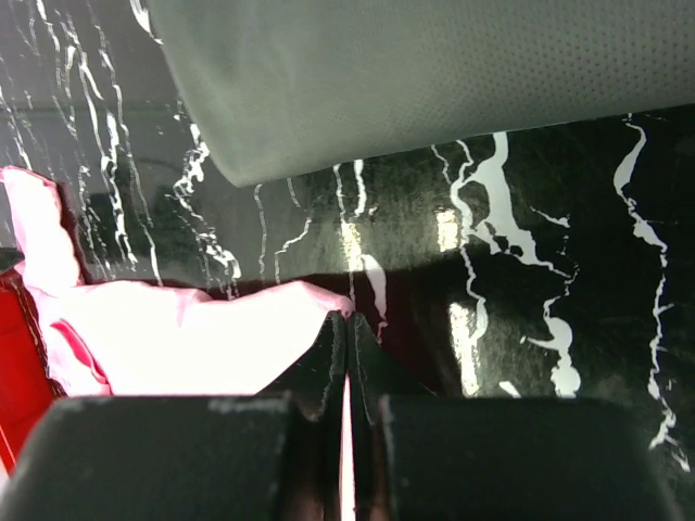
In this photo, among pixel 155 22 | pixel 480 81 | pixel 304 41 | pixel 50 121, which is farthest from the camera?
pixel 50 121

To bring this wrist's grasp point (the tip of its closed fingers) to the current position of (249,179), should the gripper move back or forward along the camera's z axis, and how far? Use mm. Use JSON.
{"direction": "forward", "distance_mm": 26}

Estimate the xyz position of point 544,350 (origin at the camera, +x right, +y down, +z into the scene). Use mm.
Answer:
(61, 27, 134)

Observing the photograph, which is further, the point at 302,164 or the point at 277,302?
the point at 277,302

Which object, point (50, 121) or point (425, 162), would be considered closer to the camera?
point (425, 162)

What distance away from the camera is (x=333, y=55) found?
0.363ft

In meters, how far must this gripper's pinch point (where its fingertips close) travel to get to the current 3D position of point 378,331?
0.03

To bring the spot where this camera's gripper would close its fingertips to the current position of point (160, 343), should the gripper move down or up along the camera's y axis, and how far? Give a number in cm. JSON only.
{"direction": "down", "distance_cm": 3.6}

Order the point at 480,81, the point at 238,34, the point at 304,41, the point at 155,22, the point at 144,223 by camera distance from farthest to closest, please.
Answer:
the point at 144,223 > the point at 155,22 > the point at 238,34 > the point at 304,41 > the point at 480,81

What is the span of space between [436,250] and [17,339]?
0.76 metres

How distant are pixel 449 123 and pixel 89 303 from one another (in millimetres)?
393

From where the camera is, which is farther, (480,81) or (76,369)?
(76,369)

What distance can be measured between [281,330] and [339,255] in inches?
1.79

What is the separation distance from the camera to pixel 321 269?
7.49 inches

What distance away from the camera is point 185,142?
23.2 centimetres

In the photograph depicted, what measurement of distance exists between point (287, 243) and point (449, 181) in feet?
0.29

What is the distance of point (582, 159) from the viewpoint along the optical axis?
112mm

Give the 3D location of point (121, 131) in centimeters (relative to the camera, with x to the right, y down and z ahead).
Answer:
(-15.1, -8.7, 27.6)

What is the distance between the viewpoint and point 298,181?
184mm

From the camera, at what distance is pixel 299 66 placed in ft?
0.40

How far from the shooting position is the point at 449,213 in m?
0.14

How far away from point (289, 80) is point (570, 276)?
0.330ft

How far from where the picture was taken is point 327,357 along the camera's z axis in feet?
0.33

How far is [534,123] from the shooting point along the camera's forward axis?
91 millimetres

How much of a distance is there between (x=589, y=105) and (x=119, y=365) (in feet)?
1.38

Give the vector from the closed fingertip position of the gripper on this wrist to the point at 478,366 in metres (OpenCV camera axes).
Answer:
(0.047, 0.017, 0.003)

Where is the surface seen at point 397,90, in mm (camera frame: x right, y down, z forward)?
(11, -42, 102)
